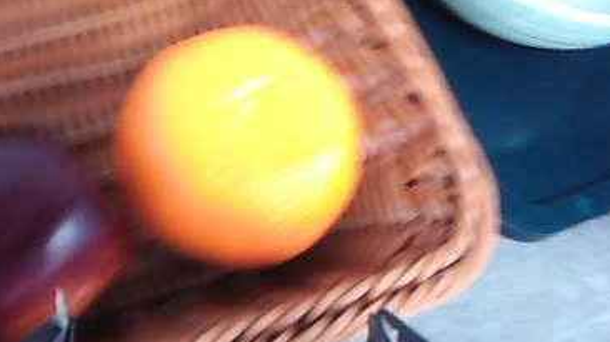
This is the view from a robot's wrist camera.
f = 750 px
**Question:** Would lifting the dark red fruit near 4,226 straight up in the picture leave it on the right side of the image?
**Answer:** no

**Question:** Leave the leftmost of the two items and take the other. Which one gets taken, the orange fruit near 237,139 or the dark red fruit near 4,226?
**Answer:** the orange fruit

